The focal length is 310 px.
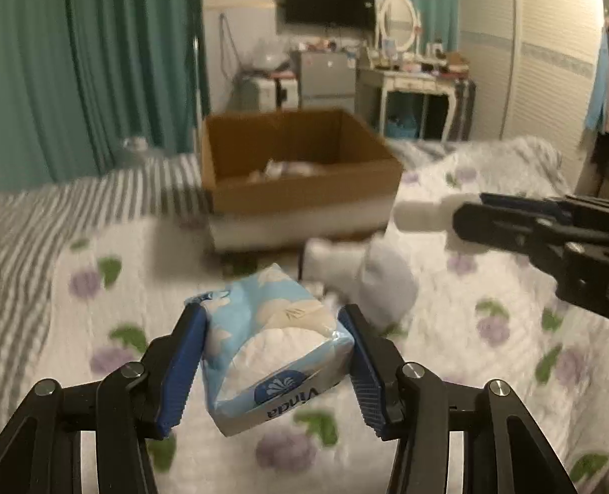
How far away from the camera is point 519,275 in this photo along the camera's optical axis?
0.334 metres

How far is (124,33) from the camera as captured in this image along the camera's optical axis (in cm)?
133.8

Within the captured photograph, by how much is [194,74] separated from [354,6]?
1.235 metres

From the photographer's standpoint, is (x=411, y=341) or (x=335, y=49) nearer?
(x=411, y=341)

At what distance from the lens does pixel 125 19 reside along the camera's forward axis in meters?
1.280

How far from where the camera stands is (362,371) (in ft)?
0.291

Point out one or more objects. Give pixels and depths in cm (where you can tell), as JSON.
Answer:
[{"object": "wardrobe", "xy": [534, 47]}, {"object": "grey-white sock", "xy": [379, 277], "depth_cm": 27.0}, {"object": "open cardboard box", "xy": [298, 167]}, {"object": "light blue Vinda tissue pack", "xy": [273, 347], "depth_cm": 9.2}]

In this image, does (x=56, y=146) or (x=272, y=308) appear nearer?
(x=272, y=308)

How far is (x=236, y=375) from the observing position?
0.283 feet

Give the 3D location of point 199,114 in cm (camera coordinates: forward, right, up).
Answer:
(181.7, -68.2, 87.6)

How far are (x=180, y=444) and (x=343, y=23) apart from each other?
2.340 meters

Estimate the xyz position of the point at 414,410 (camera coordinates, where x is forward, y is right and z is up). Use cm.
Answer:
(6.6, 2.8, -4.0)

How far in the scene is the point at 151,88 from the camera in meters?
1.637

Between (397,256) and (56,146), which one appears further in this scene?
(56,146)

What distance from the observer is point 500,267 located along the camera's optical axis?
0.347 metres

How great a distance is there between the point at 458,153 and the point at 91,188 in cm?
67.2

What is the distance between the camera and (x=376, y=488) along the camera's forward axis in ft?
0.526

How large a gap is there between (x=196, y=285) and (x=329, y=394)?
0.168m
